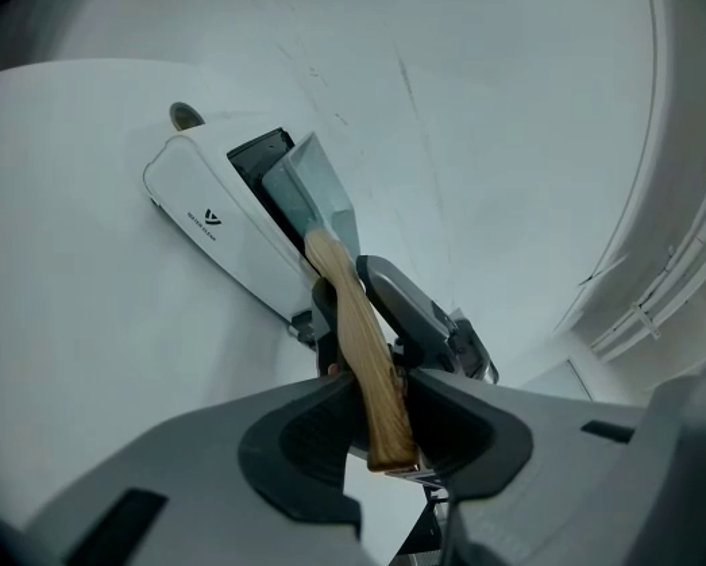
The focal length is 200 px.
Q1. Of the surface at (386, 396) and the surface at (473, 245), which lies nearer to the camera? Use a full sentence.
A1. Of the surface at (386, 396) and the surface at (473, 245), the shallower in depth is the surface at (386, 396).

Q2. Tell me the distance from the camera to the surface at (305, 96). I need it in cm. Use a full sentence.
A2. Seen from the camera, the surface at (305, 96) lies at a depth of 27 cm.

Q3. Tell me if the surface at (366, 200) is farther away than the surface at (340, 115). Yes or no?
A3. yes

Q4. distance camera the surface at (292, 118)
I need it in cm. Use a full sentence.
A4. In this image, the depth of the surface at (292, 118) is roughly 29 cm.

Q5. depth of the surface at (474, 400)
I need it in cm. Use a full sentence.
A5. The scene depth at the surface at (474, 400) is 6 cm.

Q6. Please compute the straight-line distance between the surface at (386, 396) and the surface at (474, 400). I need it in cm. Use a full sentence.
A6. Going straight from the surface at (386, 396) to the surface at (474, 400) covers 4 cm.

